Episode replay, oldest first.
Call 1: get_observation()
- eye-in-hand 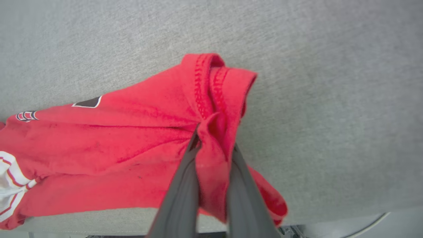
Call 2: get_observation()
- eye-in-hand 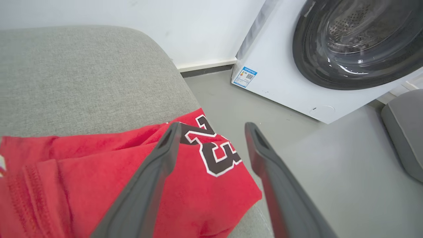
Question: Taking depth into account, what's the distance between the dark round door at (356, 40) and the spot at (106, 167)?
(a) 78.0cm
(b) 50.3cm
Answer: (a)

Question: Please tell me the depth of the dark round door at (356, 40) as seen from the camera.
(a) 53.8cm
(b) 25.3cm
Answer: (a)

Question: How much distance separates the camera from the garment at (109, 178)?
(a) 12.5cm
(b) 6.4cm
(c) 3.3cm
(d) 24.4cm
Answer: (a)

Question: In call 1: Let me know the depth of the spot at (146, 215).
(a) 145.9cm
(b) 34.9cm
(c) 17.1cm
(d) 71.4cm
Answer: (c)

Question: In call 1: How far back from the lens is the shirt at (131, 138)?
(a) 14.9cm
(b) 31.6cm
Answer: (a)

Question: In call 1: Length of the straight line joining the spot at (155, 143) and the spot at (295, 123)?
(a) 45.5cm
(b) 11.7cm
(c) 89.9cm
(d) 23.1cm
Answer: (b)

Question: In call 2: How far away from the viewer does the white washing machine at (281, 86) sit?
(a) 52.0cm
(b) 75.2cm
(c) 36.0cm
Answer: (b)

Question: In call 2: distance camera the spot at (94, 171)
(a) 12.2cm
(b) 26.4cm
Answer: (a)

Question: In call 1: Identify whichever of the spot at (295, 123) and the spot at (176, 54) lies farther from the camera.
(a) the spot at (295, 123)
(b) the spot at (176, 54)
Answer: (b)

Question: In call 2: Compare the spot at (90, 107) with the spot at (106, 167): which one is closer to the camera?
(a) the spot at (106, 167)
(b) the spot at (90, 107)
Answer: (a)

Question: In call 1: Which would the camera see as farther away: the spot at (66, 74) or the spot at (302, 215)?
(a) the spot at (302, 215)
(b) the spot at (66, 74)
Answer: (b)

